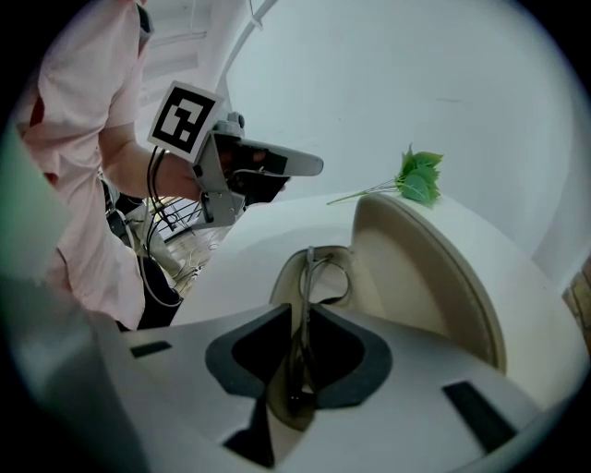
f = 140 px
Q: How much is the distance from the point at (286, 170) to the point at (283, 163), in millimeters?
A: Just about 9mm.
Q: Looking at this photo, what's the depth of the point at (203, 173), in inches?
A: About 4.7in from the camera.
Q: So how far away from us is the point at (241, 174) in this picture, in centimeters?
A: About 15.7cm.
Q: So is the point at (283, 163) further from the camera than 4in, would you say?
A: Yes
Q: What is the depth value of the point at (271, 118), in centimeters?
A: That's 93.7cm.
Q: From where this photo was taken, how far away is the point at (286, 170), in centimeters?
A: It's roughly 15.8cm from the lens.
